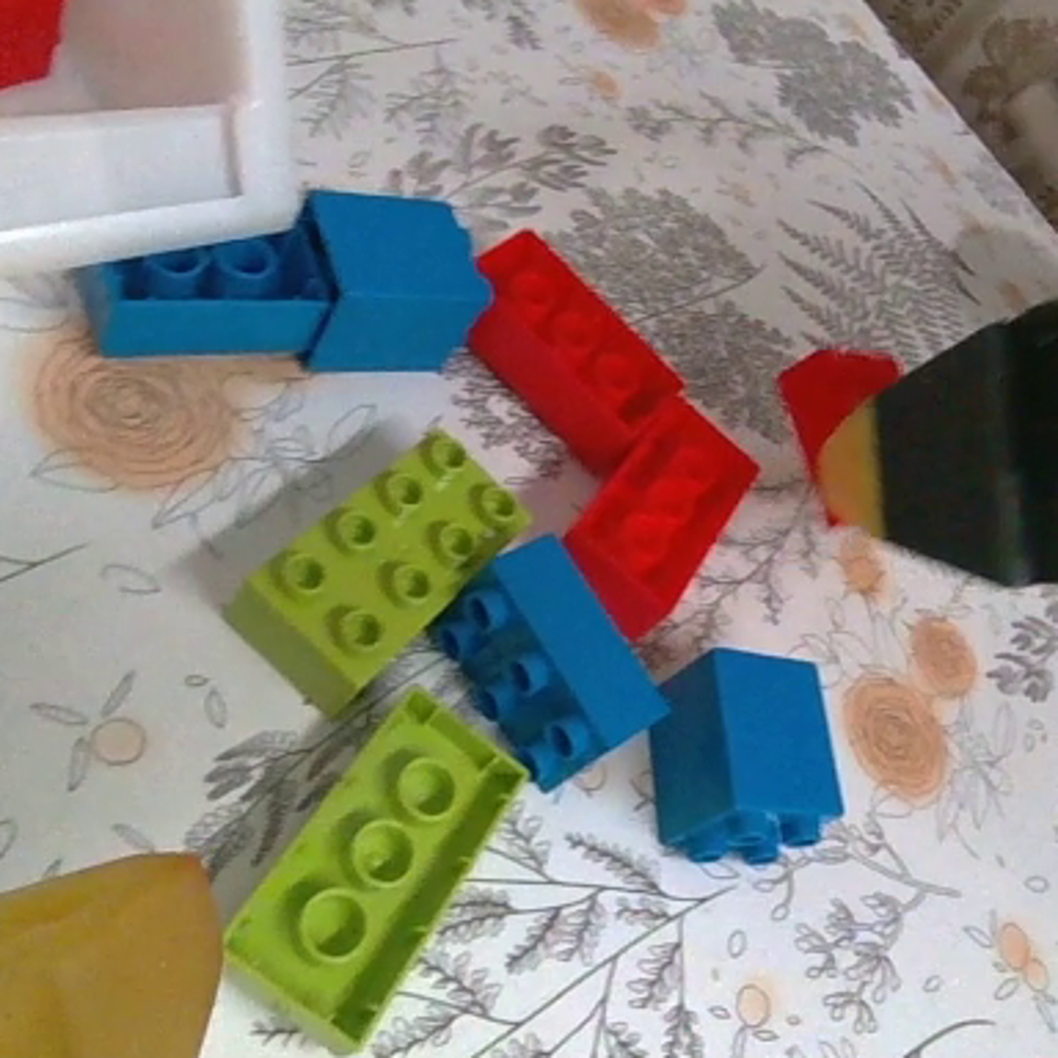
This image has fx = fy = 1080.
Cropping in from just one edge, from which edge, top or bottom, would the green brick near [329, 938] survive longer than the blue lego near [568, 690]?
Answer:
top
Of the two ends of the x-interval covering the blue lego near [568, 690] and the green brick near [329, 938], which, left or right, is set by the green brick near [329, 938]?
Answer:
left
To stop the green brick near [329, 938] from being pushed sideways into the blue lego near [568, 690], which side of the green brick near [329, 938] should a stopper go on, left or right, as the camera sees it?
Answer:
right
